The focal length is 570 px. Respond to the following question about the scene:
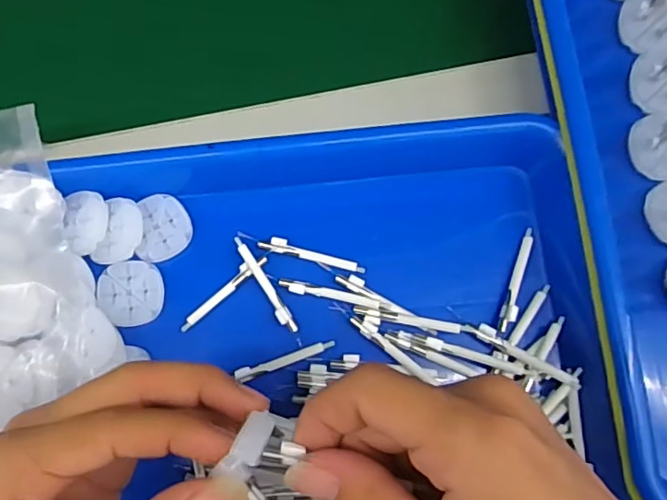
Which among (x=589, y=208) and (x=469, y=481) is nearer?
(x=469, y=481)

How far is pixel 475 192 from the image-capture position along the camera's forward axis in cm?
33.2

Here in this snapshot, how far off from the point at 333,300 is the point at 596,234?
130 millimetres

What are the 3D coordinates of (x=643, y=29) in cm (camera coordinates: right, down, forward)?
(16.7, -11.9, 34.2)

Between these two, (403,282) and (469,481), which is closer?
(469,481)

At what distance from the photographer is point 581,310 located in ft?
1.007

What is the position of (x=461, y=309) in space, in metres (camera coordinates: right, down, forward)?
(0.066, 0.032, 0.311)

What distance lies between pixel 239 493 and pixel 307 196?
0.185 meters

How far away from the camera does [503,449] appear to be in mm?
162

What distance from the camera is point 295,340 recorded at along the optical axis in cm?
29.9

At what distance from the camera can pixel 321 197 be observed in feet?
1.070

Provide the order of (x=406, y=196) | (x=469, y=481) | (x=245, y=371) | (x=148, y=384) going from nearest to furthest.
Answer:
(x=469, y=481) < (x=148, y=384) < (x=245, y=371) < (x=406, y=196)

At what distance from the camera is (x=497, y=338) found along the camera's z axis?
0.300m

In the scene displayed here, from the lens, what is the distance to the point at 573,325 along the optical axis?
306 millimetres

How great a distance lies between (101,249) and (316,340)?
0.127m

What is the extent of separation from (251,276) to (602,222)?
0.176m

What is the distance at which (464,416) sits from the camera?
0.545ft

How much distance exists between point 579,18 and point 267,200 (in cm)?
21.3

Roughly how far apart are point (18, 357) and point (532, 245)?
0.880ft

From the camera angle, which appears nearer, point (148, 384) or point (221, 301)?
point (148, 384)

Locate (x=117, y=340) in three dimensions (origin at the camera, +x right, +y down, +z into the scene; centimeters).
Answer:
(-11.1, 4.6, 27.8)

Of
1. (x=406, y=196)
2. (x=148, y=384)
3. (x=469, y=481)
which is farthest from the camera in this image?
(x=406, y=196)

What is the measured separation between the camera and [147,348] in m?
0.291
